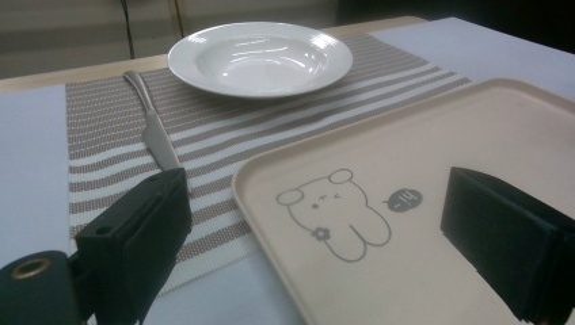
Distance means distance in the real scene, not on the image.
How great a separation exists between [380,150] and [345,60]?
0.13 m

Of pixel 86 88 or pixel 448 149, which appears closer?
pixel 448 149

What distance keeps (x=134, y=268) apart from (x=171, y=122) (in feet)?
0.81

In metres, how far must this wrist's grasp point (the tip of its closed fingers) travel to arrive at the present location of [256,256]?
0.09

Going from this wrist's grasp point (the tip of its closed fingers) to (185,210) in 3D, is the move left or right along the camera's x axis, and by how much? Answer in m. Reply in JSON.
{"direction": "left", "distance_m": 0.041}

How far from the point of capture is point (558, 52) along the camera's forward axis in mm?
466

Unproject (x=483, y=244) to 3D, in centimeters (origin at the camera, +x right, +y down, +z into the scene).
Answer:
(4.9, 2.1, 7.4)

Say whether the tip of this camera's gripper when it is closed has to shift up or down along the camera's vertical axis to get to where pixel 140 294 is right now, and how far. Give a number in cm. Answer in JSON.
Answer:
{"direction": "down", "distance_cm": 2.2}

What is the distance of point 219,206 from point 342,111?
169 mm

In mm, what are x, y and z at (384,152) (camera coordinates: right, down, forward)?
(86, -9, 261)

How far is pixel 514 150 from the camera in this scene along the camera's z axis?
271 millimetres

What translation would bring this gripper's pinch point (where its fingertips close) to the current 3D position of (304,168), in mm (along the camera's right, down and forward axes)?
(4, -3, 128)

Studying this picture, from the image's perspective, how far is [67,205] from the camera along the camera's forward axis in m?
0.21

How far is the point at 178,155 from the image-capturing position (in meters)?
0.25

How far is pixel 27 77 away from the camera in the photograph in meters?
0.40

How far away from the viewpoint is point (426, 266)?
182mm

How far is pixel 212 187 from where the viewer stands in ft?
0.74

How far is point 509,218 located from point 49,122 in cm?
35.7

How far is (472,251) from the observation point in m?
0.08

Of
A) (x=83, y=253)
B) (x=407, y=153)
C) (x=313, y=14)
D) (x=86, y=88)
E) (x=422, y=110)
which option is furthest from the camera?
(x=313, y=14)

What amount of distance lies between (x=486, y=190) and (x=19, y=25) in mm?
1467

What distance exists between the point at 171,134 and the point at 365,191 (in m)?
0.18

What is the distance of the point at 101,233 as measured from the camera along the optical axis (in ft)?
0.20

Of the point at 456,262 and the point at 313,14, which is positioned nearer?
the point at 456,262

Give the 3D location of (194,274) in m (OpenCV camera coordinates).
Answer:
(-0.055, 0.066, 0.174)

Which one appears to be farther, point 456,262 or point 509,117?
point 509,117

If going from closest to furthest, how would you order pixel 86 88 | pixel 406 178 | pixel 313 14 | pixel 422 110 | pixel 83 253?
pixel 83 253 < pixel 406 178 < pixel 422 110 < pixel 86 88 < pixel 313 14
